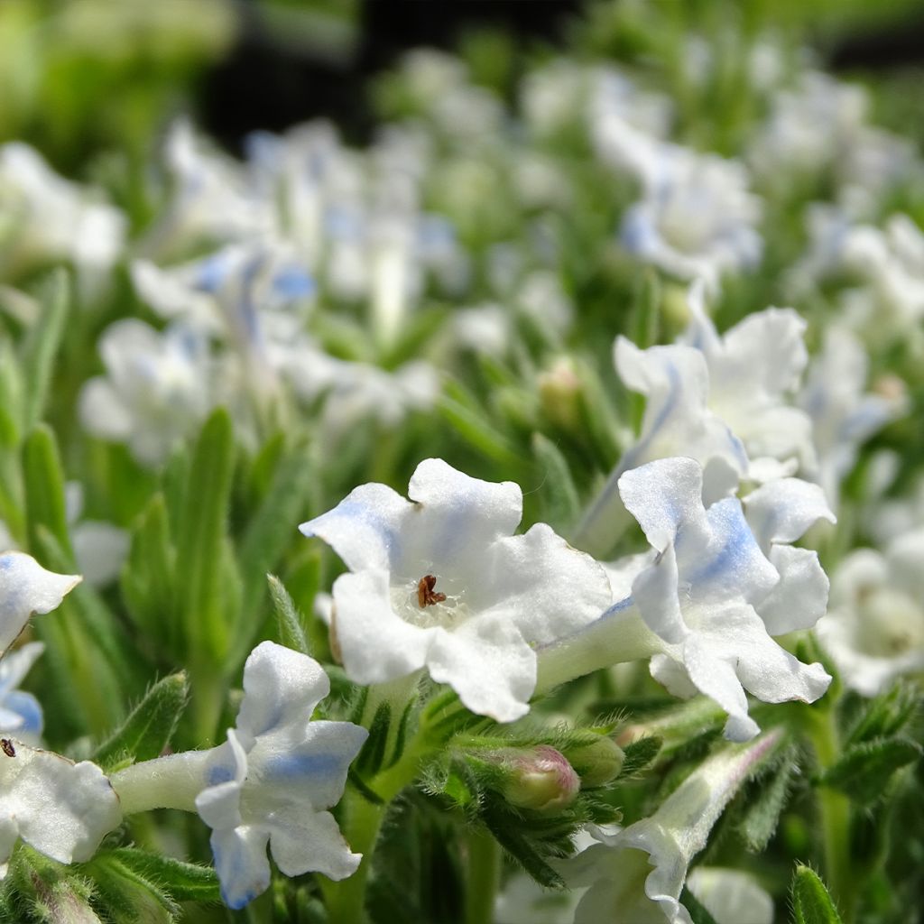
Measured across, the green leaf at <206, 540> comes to 3 millimetres.
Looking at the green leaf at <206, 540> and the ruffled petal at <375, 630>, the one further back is the green leaf.
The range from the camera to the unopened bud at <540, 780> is 83 millimetres.
